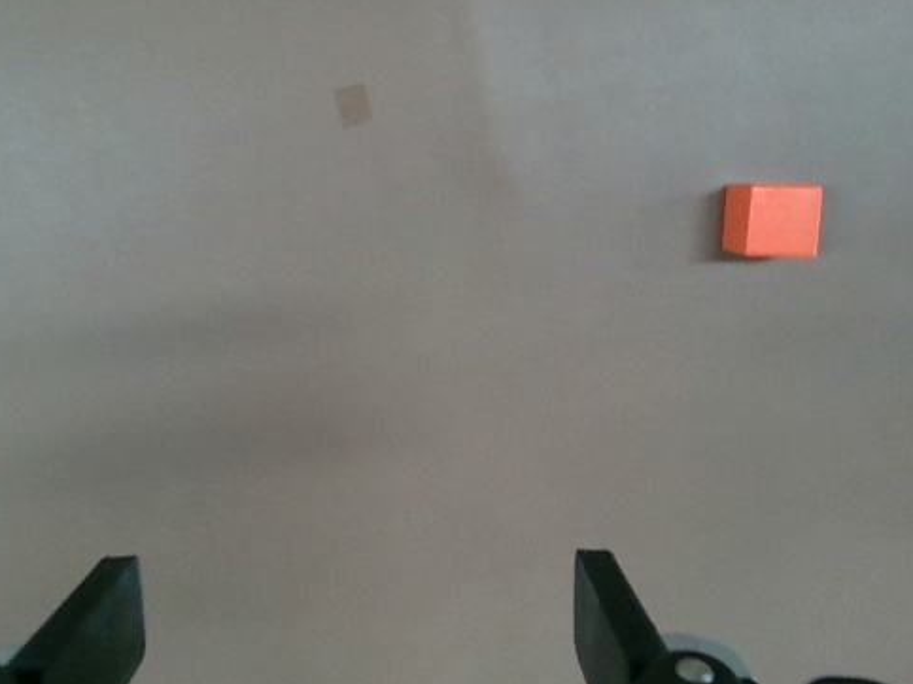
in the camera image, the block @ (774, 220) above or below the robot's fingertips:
Above
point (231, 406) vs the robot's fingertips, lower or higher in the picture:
Higher
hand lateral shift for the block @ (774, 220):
Right 0.26 m
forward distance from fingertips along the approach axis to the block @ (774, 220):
0.35 m
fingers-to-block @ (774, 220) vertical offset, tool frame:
Up 0.08 m
